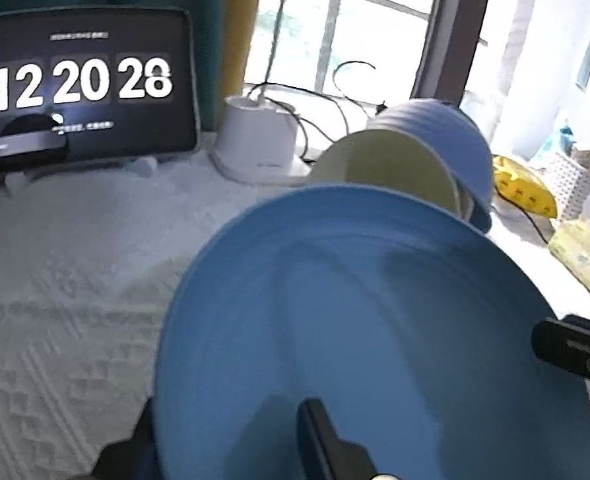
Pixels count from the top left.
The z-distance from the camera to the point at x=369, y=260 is 18.1 centimeters.
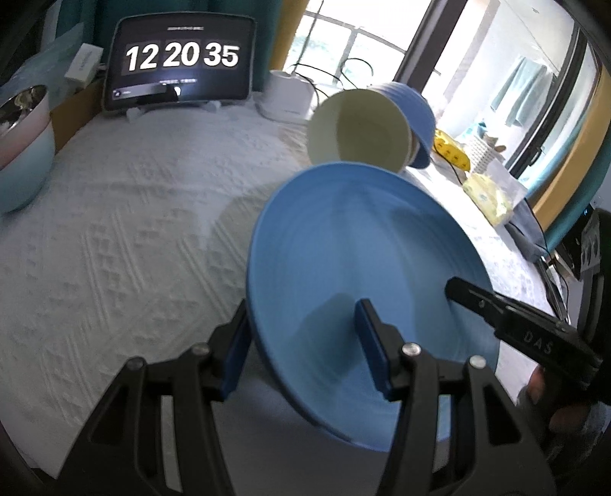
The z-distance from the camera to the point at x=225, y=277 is 15.3 centimeters.
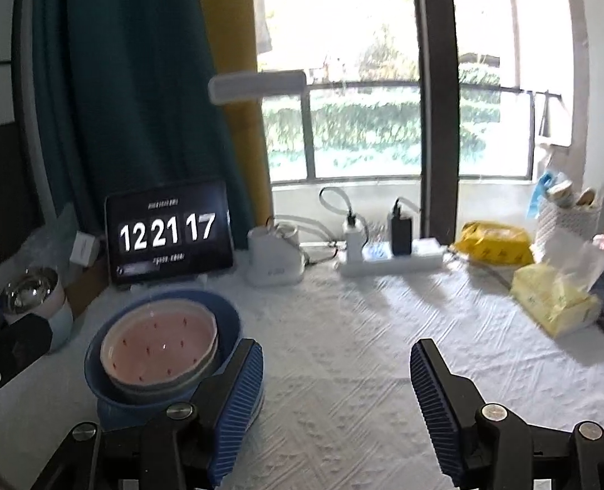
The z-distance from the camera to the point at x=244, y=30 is 49.0 centimeters.
